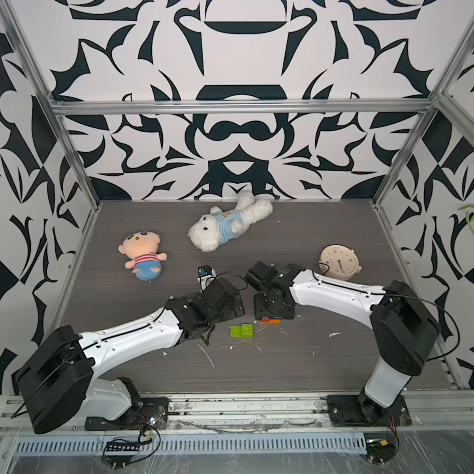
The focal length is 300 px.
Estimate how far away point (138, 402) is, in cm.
65.0
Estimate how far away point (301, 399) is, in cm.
78.6
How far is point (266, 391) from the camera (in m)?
0.788
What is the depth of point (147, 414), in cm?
73.9
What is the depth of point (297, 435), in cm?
72.7
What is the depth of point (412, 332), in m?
0.470
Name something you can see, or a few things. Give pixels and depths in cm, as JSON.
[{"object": "lime green 2x2 lego brick", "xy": [246, 329], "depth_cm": 86.8}, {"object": "plush doll striped shirt", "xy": [143, 246], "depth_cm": 99.0}, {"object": "white teddy bear blue shirt", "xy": [212, 229], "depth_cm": 102.4}, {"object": "white slotted cable duct", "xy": [86, 445], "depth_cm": 71.2}]
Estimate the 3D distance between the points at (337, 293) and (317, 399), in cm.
40.3
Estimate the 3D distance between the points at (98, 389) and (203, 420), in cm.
32.8
